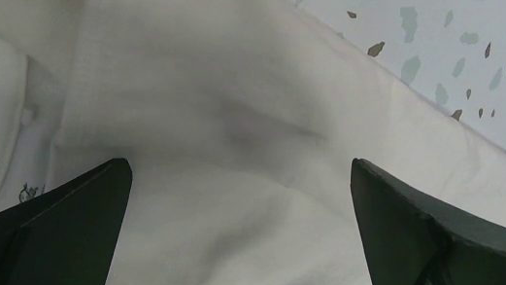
Q1. Say how far the tool tip is from the taut white cloth located at 239,108. Answer in cm.
A1. 2.6

